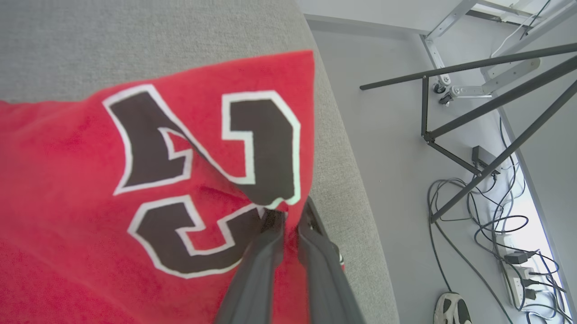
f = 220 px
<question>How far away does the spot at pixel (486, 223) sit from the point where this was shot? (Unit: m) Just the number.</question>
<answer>0.866</answer>
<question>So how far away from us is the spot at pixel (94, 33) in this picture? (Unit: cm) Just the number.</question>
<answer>18.1</answer>
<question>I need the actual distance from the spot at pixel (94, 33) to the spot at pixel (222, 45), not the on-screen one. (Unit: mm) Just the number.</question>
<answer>108</answer>
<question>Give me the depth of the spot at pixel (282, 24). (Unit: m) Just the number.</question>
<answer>0.267</answer>
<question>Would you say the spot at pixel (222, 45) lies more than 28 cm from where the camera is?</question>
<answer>Nope</answer>
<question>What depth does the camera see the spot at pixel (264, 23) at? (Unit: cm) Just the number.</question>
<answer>25.5</answer>
